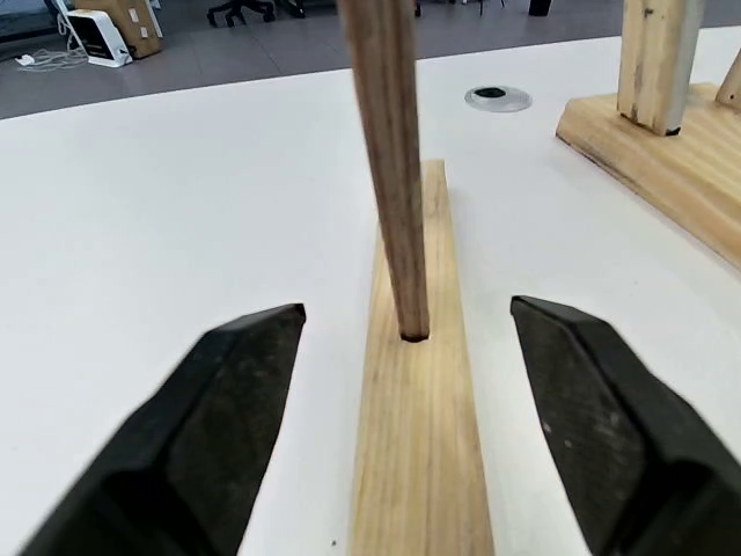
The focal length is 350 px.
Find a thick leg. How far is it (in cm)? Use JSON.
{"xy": [660, 28], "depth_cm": 20.7}
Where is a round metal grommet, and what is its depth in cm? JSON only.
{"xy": [490, 99], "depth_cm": 35.2}
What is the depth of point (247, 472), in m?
0.068
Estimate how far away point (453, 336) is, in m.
0.134
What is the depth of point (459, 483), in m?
0.103
